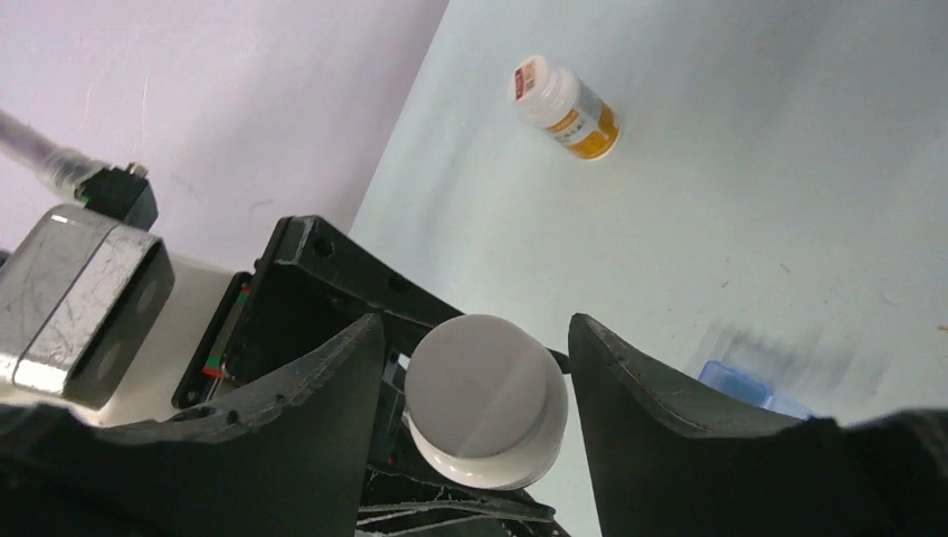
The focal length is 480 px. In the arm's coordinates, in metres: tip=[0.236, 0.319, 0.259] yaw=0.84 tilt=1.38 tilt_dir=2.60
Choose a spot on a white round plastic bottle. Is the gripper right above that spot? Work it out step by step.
White round plastic bottle: at (555, 101)
Where the gripper would land: (739, 406)
Gap right in the image ≈ -0.055 m
Gap up in the image ≈ 0.222 m
Image right, in the arm's axes = (cos(yaw), sin(yaw)) = (cos(0.84), sin(0.84)) = (0.667, 0.745)
Image up, in the arm's axes = (-sin(yaw), cos(yaw)) = (-0.745, 0.667)
Move = gap right · image right + gap up · image up = -0.055 · (0.667, 0.745) + 0.222 · (-0.745, 0.667) = (-0.202, 0.107) m
New position = tip + move = (0.236, 0.319) + (-0.202, 0.107) = (0.034, 0.426) m
Distance to move = √((-0.202)² + 0.107²) = 0.229 m
Lined up (within 0.02 m)? 0.229 ≥ 0.02, so no
